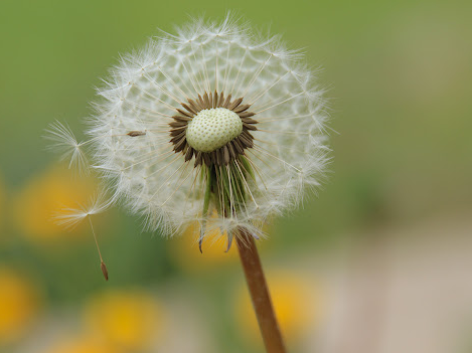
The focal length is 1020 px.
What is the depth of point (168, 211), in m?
0.206
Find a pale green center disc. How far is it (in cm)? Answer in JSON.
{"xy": [212, 129], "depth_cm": 18.1}
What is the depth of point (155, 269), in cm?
48.3
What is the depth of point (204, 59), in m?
0.217
